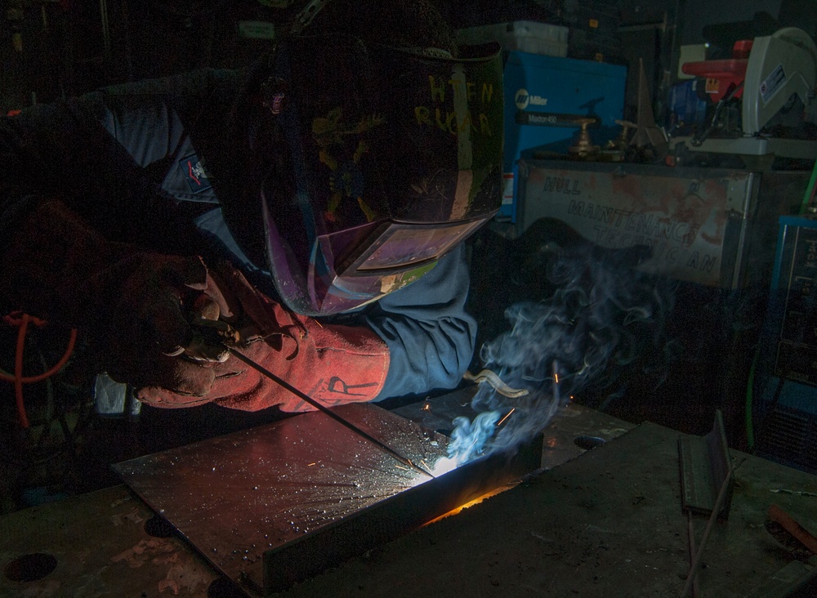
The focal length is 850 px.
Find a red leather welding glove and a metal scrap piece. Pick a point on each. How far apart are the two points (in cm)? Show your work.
Red leather welding glove: pixel (286, 359), depth ≈ 99.7 cm
Metal scrap piece: pixel (496, 383), depth ≈ 115.8 cm
Difference in the image plane ≈ 26.6 cm
Depth difference = 115.8 − 99.7 = 16.1 cm
Total distance = √(difference in the image plane² + depth difference²) = √(26.6² + 16.1²) = 31.1 cm
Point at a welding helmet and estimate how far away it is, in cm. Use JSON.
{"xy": [377, 165], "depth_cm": 86.3}
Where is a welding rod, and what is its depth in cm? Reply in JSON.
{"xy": [326, 410], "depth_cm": 86.2}
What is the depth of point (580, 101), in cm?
189.9
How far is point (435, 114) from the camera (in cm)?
85.4
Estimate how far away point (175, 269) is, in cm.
86.5
